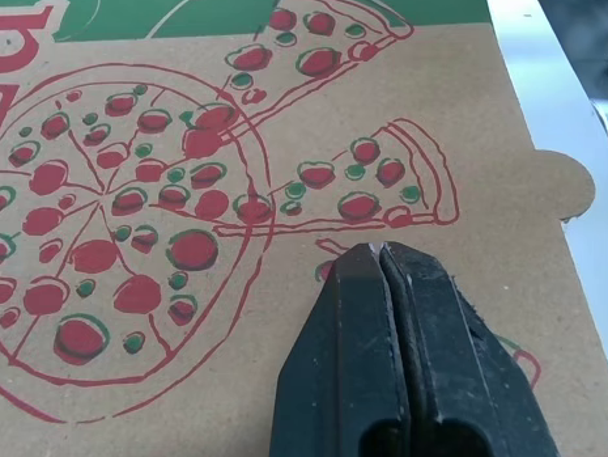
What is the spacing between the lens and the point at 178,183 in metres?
0.12

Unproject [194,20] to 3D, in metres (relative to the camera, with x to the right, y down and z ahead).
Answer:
(-0.032, -0.061, 0.151)

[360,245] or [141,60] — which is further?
[141,60]

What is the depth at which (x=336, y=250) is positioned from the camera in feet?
0.34

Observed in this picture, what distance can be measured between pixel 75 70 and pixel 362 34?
0.08 meters

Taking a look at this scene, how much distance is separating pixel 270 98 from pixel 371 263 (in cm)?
6.8

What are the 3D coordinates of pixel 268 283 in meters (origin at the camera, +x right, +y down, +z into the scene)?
(-0.007, 0.011, 0.103)

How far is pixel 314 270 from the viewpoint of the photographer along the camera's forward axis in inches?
4.02

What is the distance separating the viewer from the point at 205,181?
120mm

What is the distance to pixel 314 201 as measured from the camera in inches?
4.48

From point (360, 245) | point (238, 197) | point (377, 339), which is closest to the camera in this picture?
point (377, 339)

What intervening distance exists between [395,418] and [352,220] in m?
0.06

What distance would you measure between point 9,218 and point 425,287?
92 mm

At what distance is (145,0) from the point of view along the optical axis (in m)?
0.16

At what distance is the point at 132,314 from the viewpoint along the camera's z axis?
0.336 feet

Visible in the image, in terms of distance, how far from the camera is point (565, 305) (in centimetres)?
9.7

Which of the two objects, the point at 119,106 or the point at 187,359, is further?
the point at 119,106

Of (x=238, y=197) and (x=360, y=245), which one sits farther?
(x=238, y=197)

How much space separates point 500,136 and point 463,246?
0.110 feet

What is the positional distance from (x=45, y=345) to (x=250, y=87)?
77mm

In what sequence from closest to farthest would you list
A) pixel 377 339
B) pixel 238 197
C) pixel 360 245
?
pixel 377 339 < pixel 360 245 < pixel 238 197

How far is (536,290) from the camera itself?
100 millimetres

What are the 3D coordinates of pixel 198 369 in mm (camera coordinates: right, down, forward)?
(-19, 25, 93)
